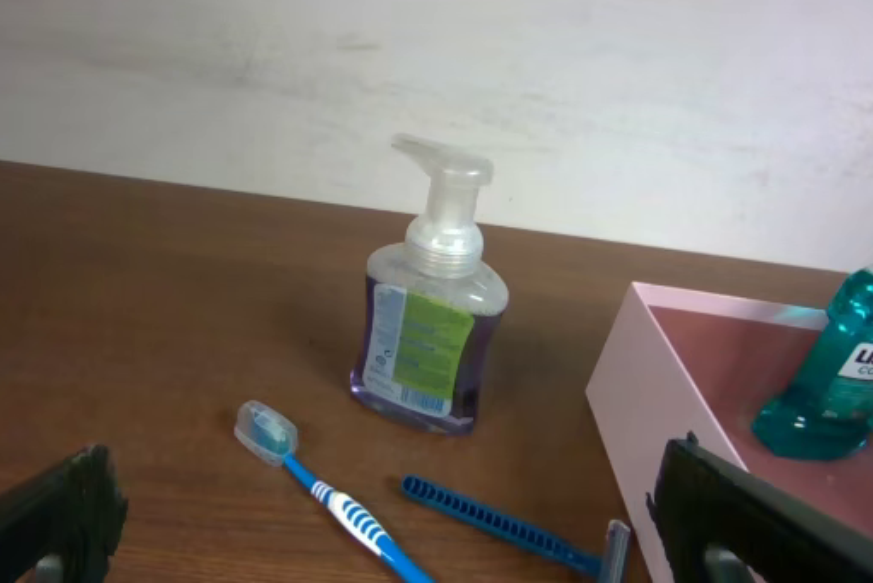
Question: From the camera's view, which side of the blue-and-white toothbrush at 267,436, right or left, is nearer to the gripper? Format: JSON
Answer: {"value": "right"}

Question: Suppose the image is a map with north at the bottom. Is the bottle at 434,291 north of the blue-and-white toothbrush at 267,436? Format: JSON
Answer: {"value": "no"}

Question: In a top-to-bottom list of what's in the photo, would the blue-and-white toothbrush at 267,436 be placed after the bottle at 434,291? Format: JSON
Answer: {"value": "yes"}

